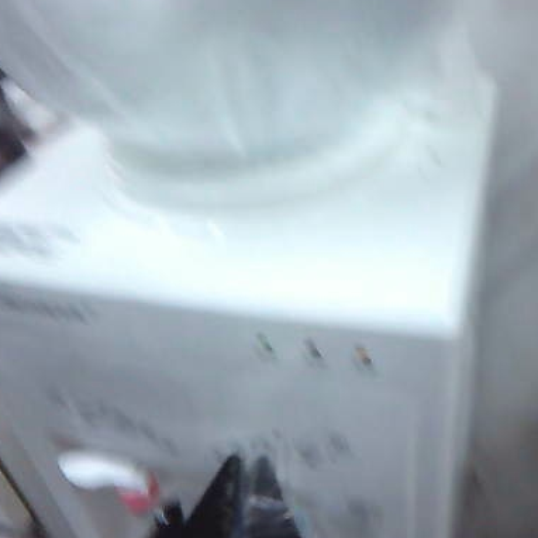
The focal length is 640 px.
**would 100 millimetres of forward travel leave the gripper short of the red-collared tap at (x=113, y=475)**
Yes.

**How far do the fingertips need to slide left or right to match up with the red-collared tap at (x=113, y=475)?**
It's 117 millimetres to the left.

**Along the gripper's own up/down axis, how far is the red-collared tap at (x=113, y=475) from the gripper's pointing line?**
That's 279 millimetres down, gripper frame.

